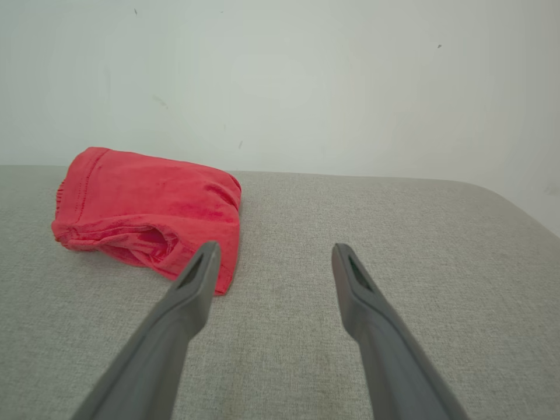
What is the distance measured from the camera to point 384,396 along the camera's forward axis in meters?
0.061

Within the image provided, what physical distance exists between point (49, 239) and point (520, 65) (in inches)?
31.61

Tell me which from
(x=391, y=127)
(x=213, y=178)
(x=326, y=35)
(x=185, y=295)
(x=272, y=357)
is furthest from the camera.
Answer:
(x=391, y=127)

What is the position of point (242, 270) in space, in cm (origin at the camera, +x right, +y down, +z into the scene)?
(-3.3, 5.2, 24.1)

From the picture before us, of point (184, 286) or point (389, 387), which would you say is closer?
point (389, 387)

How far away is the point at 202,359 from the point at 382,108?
0.582 m

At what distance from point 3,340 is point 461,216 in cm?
45.2

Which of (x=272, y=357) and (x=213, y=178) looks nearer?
(x=272, y=357)

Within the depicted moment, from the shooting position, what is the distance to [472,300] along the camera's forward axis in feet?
0.736

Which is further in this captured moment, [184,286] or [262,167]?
[262,167]

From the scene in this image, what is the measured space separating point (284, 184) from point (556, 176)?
2.184ft

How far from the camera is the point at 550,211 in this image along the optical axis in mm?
672

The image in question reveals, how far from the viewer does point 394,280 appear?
0.782 feet

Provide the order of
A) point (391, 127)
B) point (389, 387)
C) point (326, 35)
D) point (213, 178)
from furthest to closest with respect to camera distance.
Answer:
1. point (391, 127)
2. point (326, 35)
3. point (213, 178)
4. point (389, 387)

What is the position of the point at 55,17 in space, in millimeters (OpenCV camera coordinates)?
(-438, -377, 559)

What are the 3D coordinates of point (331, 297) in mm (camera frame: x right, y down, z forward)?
(40, 69, 221)

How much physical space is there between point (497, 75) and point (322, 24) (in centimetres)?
35.4

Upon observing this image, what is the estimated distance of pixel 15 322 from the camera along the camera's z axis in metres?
0.193

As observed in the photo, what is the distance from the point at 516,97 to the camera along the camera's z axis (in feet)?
1.878

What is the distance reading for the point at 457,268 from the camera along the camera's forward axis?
0.258 metres

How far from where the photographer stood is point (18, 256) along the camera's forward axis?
0.816 feet

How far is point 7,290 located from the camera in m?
0.216

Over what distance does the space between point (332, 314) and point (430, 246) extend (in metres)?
0.142
